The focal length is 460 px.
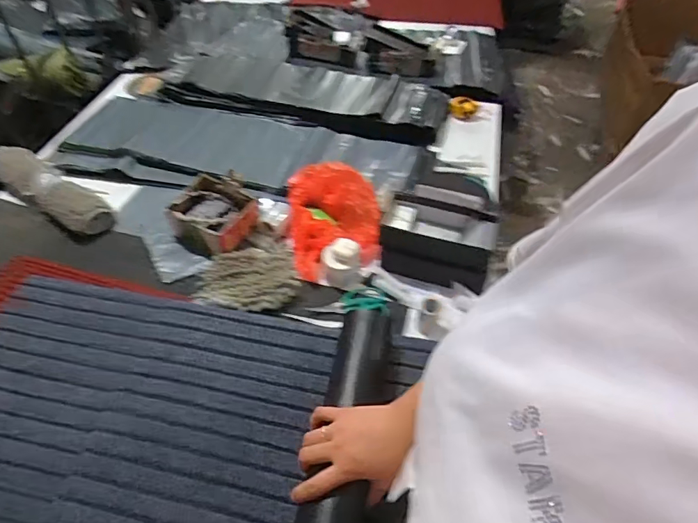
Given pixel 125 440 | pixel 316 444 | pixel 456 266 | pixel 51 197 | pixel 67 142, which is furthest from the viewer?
pixel 67 142

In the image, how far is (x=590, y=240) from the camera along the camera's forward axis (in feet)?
0.915

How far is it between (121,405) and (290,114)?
0.838m

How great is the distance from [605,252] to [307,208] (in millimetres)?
781

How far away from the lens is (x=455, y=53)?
1.557 metres

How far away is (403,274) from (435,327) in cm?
13.2

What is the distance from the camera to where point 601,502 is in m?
0.209

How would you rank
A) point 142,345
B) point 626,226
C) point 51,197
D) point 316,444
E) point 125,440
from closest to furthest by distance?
point 626,226 → point 316,444 → point 125,440 → point 142,345 → point 51,197

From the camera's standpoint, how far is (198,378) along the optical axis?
2.324ft

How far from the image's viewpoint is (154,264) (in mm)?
939

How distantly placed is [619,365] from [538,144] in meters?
2.494

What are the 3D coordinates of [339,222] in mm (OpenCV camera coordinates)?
(-22, -82, 984)

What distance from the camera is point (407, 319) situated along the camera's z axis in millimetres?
883

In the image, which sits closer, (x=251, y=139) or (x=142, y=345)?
(x=142, y=345)

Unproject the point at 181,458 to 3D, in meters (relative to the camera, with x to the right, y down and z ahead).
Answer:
(-0.232, 0.273, 0.630)

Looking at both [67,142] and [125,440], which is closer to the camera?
[125,440]

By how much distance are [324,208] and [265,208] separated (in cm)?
12.8

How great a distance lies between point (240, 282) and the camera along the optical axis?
0.874 meters

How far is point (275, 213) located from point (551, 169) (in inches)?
70.68

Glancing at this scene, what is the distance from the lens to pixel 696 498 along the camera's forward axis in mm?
181

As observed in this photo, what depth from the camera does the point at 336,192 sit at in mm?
1012

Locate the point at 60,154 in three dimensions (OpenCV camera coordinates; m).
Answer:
(-0.729, -0.269, 1.132)
